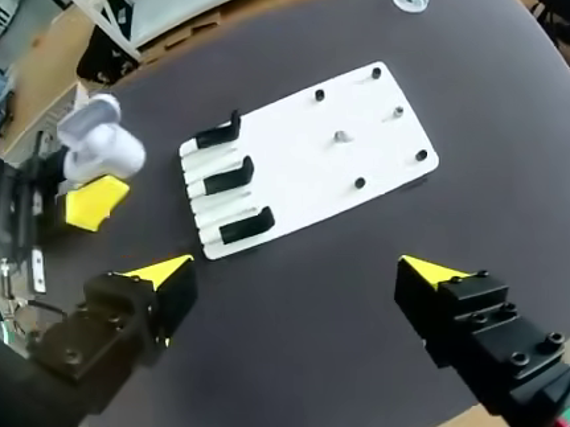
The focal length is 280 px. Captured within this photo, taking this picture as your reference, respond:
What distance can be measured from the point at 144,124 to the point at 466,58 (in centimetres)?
50.4

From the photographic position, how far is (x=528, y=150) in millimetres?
269

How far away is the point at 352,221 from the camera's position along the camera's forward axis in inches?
12.23

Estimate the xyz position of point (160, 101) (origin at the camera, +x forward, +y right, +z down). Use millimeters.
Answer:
(385, -200, -169)

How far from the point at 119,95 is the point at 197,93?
178 millimetres

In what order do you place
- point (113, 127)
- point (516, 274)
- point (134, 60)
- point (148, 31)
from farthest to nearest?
point (134, 60) → point (148, 31) → point (516, 274) → point (113, 127)

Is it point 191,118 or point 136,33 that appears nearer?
point 191,118

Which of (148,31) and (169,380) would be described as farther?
(148,31)

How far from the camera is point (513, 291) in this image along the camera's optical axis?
26.0 centimetres

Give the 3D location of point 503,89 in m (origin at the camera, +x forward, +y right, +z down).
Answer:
(0.282, 0.315, -0.165)

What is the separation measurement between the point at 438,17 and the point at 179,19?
54.82 inches

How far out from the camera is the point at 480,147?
0.29 m

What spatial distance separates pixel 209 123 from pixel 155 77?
0.16m

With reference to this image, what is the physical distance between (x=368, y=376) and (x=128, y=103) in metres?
0.54

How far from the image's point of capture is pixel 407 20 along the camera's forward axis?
32.1 centimetres

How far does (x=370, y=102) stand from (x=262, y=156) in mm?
151

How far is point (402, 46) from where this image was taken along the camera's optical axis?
0.32m

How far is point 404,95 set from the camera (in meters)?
0.31

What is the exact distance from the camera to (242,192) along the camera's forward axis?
0.33 meters

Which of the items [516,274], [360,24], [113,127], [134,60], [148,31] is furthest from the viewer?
[134,60]

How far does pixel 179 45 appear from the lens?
1.29 meters

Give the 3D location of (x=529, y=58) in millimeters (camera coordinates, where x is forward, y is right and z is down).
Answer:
(271, 404, -233)

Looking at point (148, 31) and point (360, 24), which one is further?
point (148, 31)
